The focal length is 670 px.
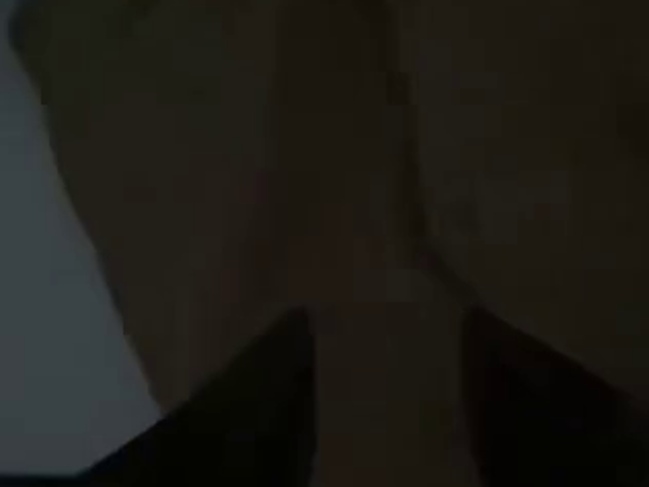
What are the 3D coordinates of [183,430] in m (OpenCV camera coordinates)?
(-0.014, 0.018, 0.065)

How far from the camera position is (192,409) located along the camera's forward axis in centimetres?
7.0

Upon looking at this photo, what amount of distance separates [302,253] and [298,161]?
31 mm

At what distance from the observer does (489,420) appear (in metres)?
0.094

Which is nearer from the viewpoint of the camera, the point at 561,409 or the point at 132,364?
the point at 561,409

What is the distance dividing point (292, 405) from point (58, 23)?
0.221m

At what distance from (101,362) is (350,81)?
0.151m

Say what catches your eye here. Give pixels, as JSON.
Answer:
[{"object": "dark grey garment", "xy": [590, 130]}]

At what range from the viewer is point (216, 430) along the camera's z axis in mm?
65

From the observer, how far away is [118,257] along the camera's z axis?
248 mm

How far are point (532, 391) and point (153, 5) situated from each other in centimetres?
20.7

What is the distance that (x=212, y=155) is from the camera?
23.2cm

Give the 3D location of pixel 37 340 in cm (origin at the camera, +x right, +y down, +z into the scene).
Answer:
(-11.9, 4.0, 27.8)

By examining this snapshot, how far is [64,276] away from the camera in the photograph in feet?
0.885

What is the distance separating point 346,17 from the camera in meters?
0.216

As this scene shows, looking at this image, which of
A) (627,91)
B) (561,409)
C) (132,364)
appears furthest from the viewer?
(132,364)

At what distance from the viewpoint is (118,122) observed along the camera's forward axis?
0.795ft

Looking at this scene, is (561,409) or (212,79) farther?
(212,79)
